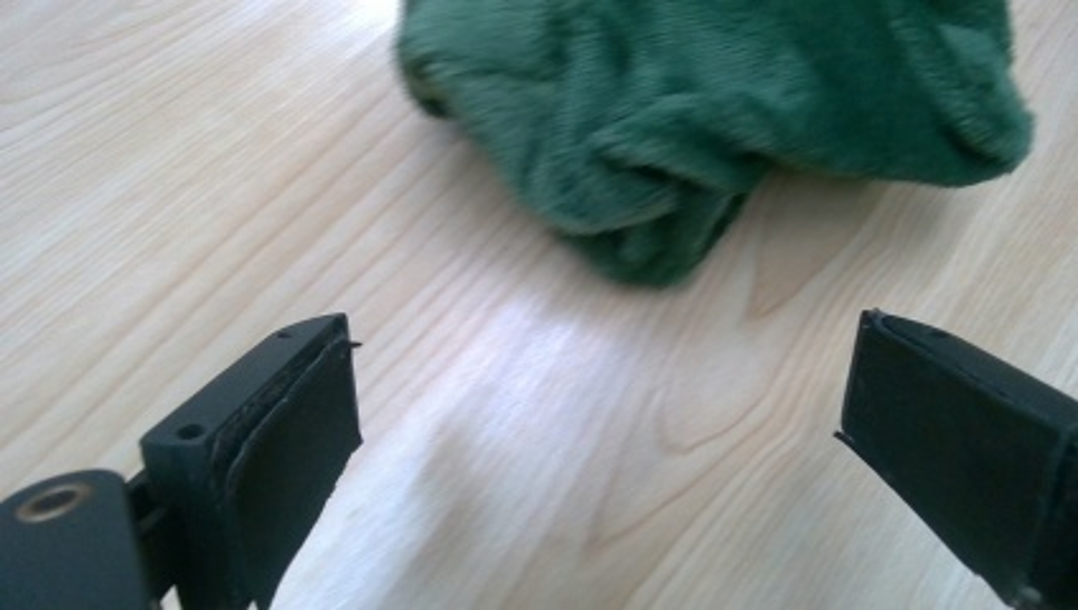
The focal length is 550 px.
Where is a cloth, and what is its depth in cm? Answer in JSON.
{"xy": [710, 115], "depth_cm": 11.3}
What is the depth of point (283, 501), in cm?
7.1
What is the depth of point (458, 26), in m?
0.12
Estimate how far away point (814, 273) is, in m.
0.15
